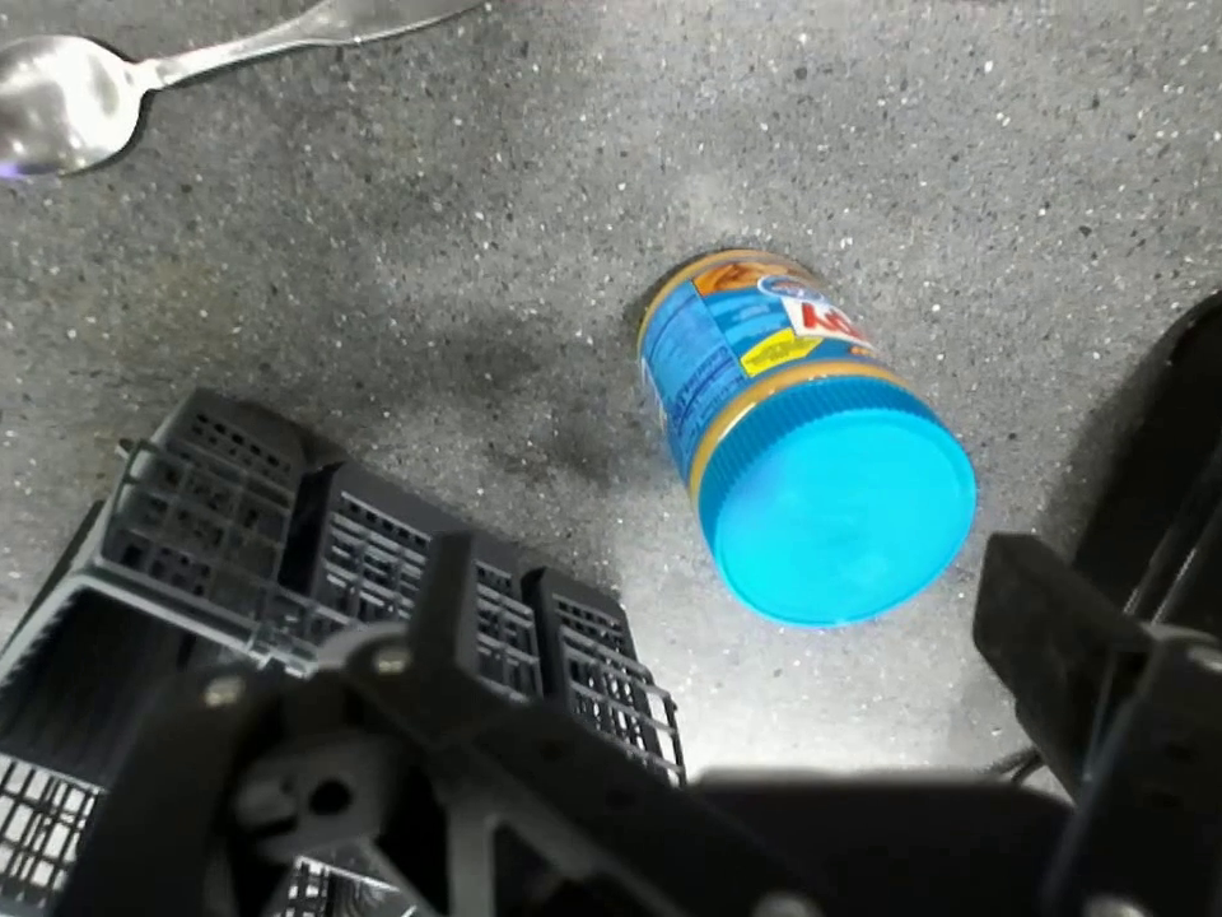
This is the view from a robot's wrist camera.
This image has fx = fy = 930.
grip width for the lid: 2.7 inches
